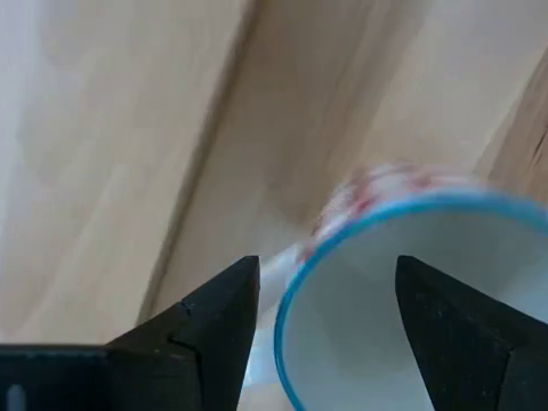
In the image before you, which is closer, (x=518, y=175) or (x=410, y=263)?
(x=410, y=263)

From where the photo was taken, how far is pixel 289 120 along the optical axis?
7.20 inches

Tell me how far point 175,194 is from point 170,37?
6.0 cm

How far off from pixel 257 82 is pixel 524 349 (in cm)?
15.7

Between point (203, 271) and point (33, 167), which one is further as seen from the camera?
point (203, 271)

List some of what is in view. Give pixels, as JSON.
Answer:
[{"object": "white mug", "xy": [360, 303]}]

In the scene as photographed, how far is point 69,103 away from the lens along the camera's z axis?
0.499 ft

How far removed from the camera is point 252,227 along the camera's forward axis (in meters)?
0.20

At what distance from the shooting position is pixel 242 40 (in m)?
0.18

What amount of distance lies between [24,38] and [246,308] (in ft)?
0.46

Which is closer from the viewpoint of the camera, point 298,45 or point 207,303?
point 207,303

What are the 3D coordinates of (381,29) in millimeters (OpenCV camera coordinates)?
(49, -80, 164)

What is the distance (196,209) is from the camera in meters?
0.20

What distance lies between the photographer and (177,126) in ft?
0.48

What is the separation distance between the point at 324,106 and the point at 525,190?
10.7cm

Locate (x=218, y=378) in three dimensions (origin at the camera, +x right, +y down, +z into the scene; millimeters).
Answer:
(-10, 31, 65)

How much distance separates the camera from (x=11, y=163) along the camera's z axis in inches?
6.45

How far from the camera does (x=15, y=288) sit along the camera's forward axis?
18.3 centimetres
